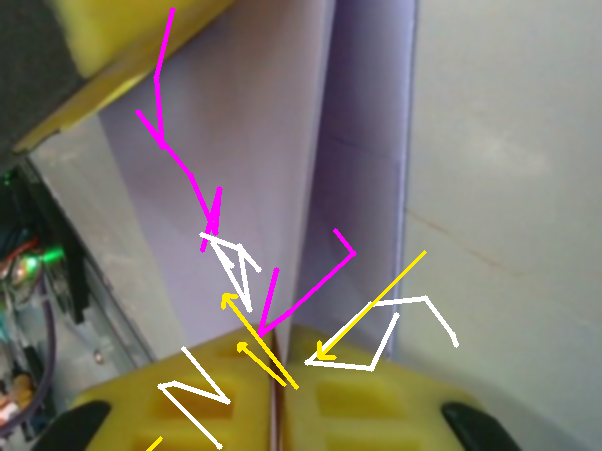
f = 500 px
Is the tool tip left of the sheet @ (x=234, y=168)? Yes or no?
No.
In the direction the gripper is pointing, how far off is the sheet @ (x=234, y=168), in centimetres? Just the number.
4.1
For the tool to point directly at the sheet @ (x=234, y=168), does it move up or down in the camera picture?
up
